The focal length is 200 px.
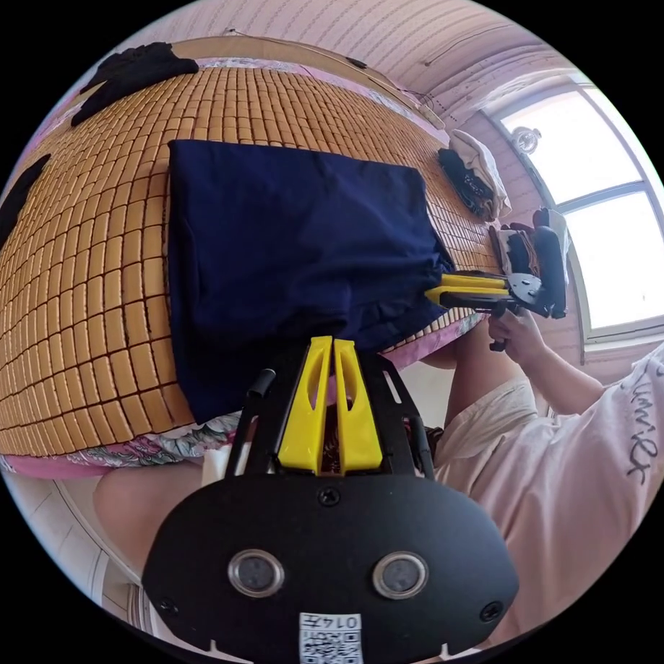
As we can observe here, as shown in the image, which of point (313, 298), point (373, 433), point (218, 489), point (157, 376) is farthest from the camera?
point (313, 298)

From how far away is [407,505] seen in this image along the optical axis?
0.133 ft

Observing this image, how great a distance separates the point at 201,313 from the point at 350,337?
18.9cm

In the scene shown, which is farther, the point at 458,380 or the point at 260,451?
the point at 458,380

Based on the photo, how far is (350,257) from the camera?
0.978 feet

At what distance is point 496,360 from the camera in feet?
1.438

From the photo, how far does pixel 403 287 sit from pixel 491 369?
13.90 inches

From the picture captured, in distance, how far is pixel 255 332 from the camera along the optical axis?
216 mm

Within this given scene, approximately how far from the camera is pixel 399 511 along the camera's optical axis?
0.129ft

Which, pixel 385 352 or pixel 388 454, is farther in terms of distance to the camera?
pixel 385 352

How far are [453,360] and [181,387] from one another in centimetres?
74.9

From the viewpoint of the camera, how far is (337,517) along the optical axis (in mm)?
39

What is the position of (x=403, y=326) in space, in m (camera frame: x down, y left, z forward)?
(-0.010, -0.121, 0.332)

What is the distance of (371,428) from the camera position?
0.069 metres

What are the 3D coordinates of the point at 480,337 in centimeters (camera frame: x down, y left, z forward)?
(1.3, -46.0, 52.8)

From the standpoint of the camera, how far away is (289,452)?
0.200 feet

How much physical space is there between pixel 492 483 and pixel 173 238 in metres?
0.527

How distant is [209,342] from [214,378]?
0.038m

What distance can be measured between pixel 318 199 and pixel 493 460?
1.635 ft

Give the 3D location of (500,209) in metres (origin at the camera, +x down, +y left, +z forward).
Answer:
(-0.545, -0.731, 0.604)

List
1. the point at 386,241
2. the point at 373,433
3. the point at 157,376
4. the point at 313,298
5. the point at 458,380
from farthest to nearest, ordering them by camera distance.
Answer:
the point at 458,380 → the point at 386,241 → the point at 313,298 → the point at 157,376 → the point at 373,433

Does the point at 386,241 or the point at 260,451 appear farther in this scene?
the point at 386,241

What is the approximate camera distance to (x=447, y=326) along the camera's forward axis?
1.414 feet
